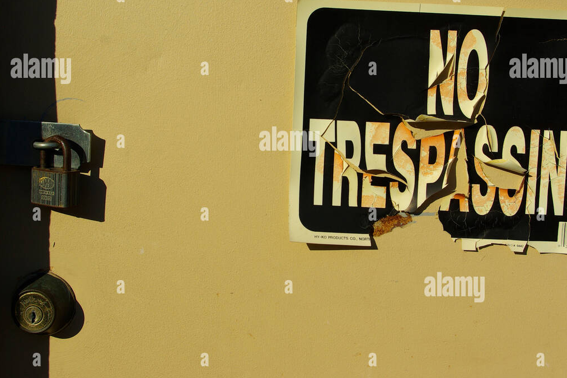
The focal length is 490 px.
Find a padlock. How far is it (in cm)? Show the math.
Pixel: (55, 180)
Edges: (54, 206), (58, 135)
Apparent span = √((58 − 54)² + (206 − 135)²) = 71 px
Actual span ≈ 6.5 cm
Depth = focal length × actual span / apparent span = 490 × 6.5 / 71 = 44.9 cm
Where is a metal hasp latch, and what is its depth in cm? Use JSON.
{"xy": [13, 141], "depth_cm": 45.9}
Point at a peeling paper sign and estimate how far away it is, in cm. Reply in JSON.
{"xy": [455, 124], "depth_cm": 47.2}
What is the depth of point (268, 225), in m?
0.478
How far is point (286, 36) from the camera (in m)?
0.469
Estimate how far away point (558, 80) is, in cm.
47.2
